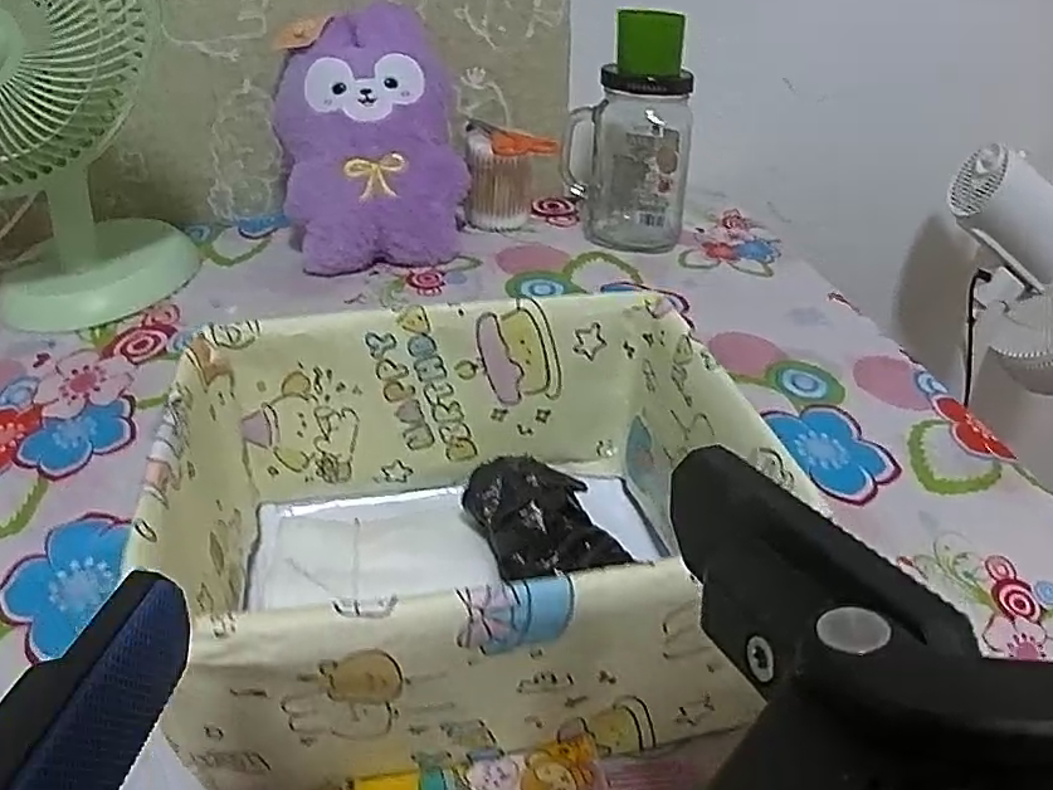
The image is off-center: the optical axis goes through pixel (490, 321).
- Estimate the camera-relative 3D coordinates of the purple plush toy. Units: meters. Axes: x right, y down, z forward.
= (-0.101, -0.195, 0.544)
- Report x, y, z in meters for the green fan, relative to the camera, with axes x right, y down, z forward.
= (-0.283, -0.196, 0.338)
